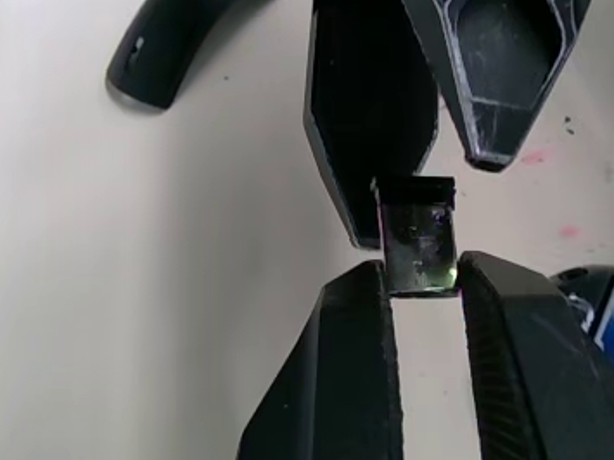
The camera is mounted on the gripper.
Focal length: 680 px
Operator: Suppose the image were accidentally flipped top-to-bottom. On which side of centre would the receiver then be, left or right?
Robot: right
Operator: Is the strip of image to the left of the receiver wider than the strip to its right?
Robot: yes
